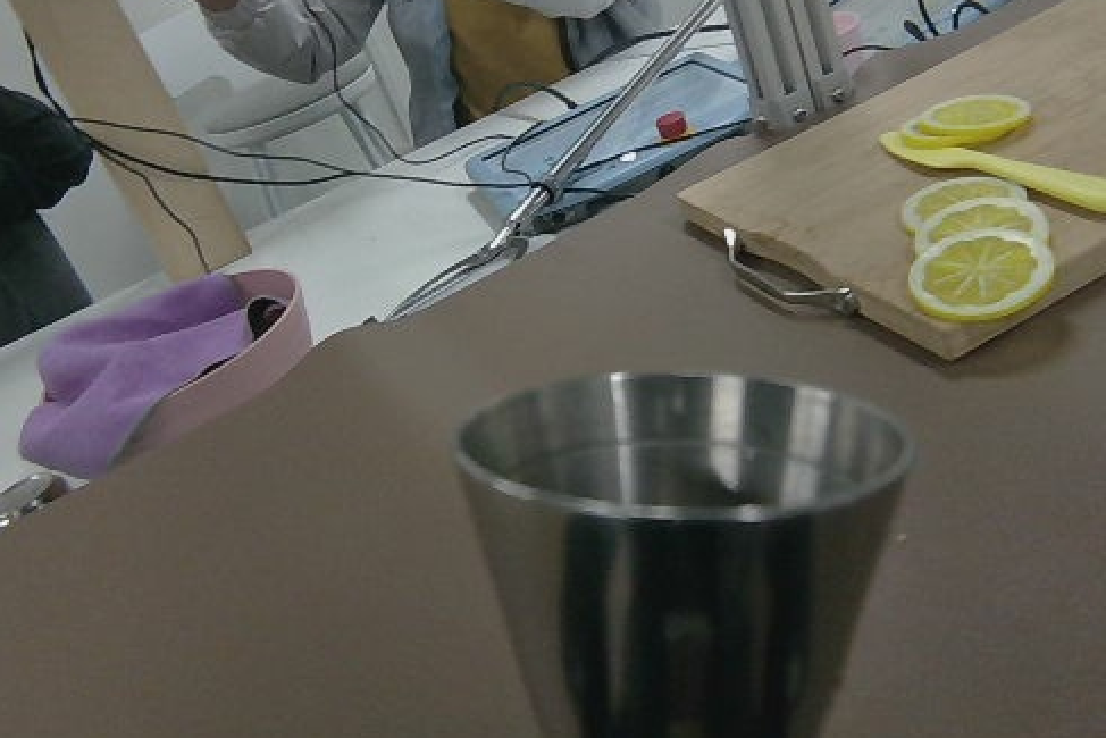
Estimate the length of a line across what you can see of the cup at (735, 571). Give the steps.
True span ~ 4.7 cm
Edge pixels: (489, 571), (875, 571)
Apparent span = 875 - 489 = 386 px
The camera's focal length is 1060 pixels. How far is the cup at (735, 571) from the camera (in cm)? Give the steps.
Depth = focal length * true span / apparent span = 1060 * 4.7 / 386 = 12.9 cm
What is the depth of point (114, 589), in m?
0.49
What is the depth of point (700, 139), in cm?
95.5
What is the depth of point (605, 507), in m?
0.12
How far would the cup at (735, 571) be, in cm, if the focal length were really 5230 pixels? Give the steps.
Depth = focal length * true span / apparent span = 5230 * 4.7 / 386 = 63.7 cm
